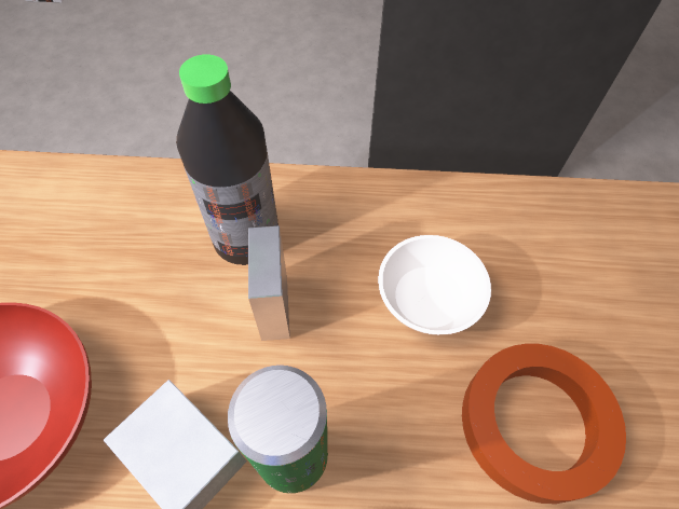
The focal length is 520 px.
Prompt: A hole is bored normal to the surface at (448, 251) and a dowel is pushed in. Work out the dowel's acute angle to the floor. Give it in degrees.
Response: 26

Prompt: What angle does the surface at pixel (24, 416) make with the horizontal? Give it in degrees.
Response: 0

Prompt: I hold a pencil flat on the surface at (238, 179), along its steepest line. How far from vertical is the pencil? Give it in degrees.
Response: 0

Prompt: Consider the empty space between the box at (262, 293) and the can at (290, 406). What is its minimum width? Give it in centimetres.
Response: 6.7

